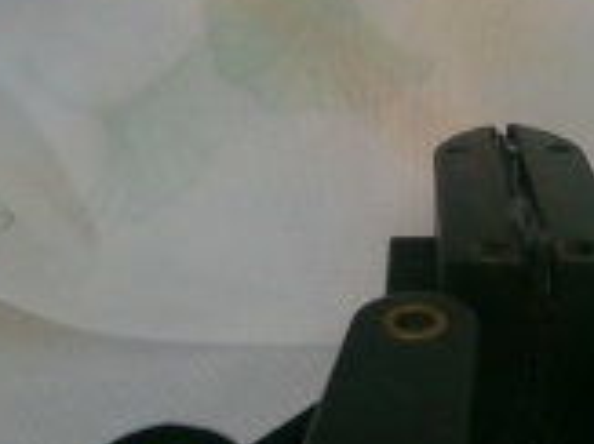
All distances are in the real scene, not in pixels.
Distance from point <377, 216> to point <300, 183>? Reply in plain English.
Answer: I'd say 1.6 cm.
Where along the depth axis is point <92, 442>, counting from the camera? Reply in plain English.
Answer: Estimated at 13.2 cm.
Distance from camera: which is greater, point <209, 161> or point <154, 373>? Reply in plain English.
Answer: My answer is point <209, 161>.
